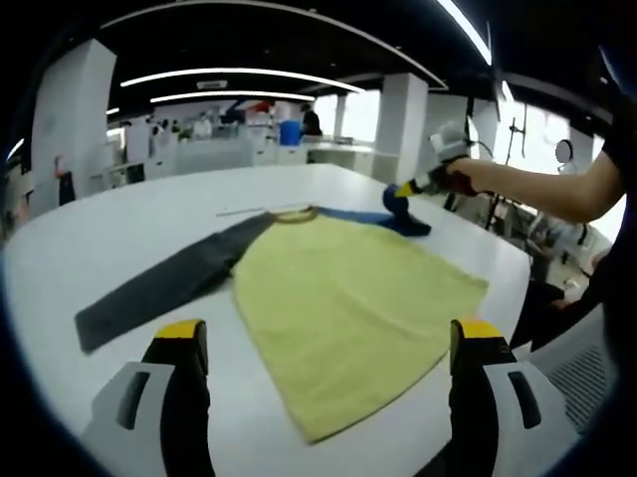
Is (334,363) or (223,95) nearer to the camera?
(334,363)

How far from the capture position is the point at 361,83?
460.5cm

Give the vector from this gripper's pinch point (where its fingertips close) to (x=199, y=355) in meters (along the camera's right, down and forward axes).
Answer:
(-0.053, 0.003, -0.055)

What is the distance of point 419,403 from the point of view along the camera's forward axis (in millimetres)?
141

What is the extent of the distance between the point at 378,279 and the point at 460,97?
528.3 cm

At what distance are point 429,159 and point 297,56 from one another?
12.475ft

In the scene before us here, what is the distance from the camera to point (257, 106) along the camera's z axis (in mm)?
4882

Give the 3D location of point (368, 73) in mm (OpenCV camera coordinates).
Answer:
(983, -3817, 3847)

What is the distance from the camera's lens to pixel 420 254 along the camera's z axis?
0.39m

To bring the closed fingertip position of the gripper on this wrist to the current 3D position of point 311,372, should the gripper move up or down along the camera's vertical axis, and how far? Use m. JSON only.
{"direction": "down", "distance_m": 0.082}

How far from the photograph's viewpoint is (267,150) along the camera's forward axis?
7.373ft

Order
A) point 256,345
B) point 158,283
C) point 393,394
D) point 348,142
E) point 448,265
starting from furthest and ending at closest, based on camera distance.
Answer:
point 348,142 → point 448,265 → point 158,283 → point 256,345 → point 393,394

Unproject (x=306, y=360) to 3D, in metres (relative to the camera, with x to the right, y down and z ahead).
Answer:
(-0.021, 0.125, 0.184)

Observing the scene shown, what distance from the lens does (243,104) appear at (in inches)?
184.56

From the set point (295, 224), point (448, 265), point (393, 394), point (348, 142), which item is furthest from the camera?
point (348, 142)

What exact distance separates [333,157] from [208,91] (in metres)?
4.52

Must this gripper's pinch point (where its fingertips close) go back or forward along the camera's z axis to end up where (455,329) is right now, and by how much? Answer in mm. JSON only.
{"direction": "back", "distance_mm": 40}

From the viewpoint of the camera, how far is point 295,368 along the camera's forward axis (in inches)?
6.86

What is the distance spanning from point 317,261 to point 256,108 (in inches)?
239.80

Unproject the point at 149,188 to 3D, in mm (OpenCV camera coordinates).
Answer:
(-747, -195, 641)

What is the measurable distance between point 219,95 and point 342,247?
6614 mm

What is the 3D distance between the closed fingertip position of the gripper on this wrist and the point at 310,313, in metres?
0.12

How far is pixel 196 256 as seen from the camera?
0.31 m

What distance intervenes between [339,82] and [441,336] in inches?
233.04

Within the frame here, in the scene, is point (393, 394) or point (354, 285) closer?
point (393, 394)

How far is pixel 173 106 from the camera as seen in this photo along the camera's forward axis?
12.597ft

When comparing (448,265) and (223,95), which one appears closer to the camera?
(448,265)
